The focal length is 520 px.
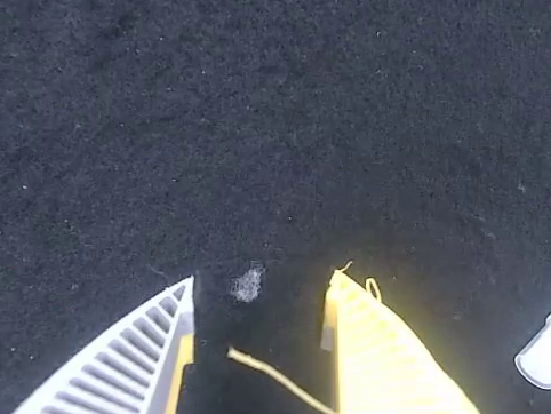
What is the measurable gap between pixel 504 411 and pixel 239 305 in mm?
117

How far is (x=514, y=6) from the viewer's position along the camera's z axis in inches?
9.11

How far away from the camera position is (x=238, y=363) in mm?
166

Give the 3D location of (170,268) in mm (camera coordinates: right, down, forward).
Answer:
(-33, 19, 161)

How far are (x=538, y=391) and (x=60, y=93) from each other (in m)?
0.210

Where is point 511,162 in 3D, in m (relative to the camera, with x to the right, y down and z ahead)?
(0.098, -0.018, 0.220)

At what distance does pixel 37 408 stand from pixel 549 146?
0.726 ft

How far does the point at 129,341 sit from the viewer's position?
4.14 inches

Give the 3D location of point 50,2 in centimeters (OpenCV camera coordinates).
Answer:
(-6.8, -6.1, 15.6)

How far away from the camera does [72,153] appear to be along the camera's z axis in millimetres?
154

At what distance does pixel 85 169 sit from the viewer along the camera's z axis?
155 mm

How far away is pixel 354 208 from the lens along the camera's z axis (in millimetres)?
189

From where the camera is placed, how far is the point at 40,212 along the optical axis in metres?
0.148

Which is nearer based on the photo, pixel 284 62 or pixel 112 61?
pixel 112 61

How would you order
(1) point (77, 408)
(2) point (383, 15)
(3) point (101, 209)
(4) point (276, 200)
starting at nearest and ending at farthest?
(1) point (77, 408)
(3) point (101, 209)
(4) point (276, 200)
(2) point (383, 15)

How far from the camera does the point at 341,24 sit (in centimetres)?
19.6

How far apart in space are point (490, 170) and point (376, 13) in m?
0.078

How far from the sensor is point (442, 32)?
0.215 meters

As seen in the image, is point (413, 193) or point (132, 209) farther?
point (413, 193)

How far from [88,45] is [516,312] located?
187 mm

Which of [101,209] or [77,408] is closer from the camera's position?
[77,408]

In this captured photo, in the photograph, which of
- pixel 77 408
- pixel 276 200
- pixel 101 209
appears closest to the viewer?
pixel 77 408

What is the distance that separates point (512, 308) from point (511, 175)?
0.054m
